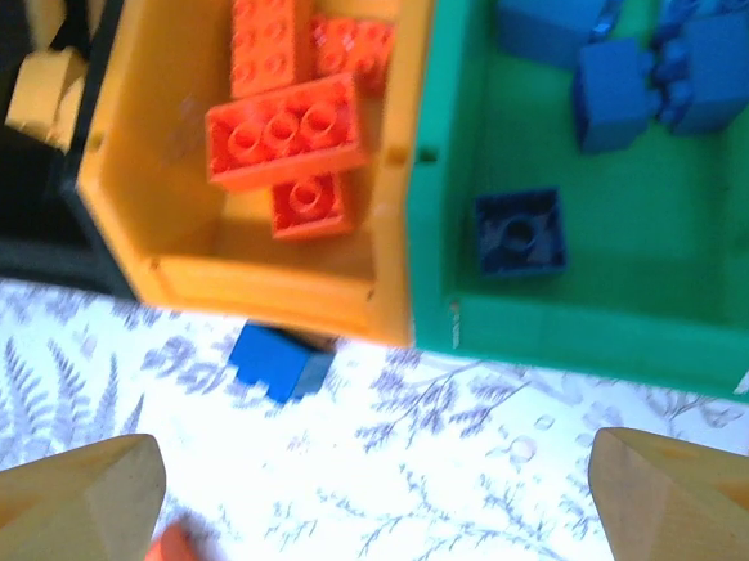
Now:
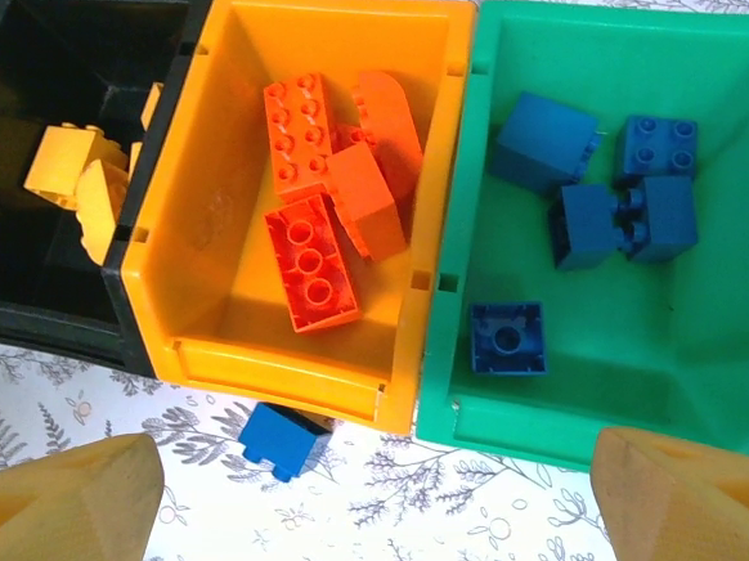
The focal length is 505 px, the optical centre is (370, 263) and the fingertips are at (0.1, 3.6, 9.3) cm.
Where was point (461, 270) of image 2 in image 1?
[442, 139]
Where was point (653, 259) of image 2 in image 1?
[700, 127]
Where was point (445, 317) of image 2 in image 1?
[426, 193]
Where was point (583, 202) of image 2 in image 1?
[606, 63]
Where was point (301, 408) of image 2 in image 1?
[291, 325]
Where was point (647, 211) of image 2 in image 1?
[689, 64]
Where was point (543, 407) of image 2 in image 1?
[565, 307]
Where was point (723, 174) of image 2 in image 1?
out of view
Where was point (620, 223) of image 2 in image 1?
[657, 84]
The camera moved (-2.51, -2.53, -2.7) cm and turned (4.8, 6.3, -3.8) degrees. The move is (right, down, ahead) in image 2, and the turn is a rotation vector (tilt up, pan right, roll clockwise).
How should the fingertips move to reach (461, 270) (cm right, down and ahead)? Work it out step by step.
Same point in image 1: (442, 139)
Lens distortion: small
Without the rotation = (442, 139) rotated by (-4.8, -6.3, 3.8) degrees = (392, 187)
Shift in y = 187 − 270 = -83 px
Pixels from centre = 187 − 263 = -76 px
Depth = (focal length × move down − pixels from centre × move ahead) / shift = (505 × (-2.53) − (-76) × (-2.7)) / (-83) = (-1277.65 − 205.2) / (-83) = -1482.85 / (-83) = 17.9 cm
Right of the camera = (x − centre x) × depth / focal length = (461 − 370) × 17.9 / 505 = 3.2 cm
Down from the camera = (y − centre y) × depth / focal length = (270 − 263) × 17.9 / 505 = 0.2 cm
Offset = (right, down, depth) − fingertips = (3.2, 0.2, 17.9) − (0.1, 3.6, 9.3) = (3.1, -3.4, 8.6) cm
Between the fingers? no
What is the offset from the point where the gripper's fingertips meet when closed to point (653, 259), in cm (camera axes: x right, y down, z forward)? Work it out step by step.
Same point in image 1: (700, 127)
Lens distortion: small
Without the rotation = (700, 127) rotated by (-4.8, -6.3, 3.8) degrees = (627, 197)
Shift in y = 197 − 259 = -62 px
Pixels from centre = 197 − 263 = -66 px
Depth = (focal length × move down − pixels from centre × move ahead) / shift = (505 × (-2.53) − (-66) × (-2.7)) / (-62) = (-1277.65 − 178.2) / (-62) = -1455.85 / (-62) = 23.5 cm
Right of the camera = (x − centre x) × depth / focal length = (653 − 370) × 23.5 / 505 = 13.2 cm
Down from the camera = (y − centre y) × depth / focal length = (259 − 263) × 23.5 / 505 = -0.2 cm
Offset = (right, down, depth) − fingertips = (13.2, -0.2, 23.5) − (0.1, 3.6, 9.3) = (13.1, -3.8, 14.2) cm
Between the fingers? no
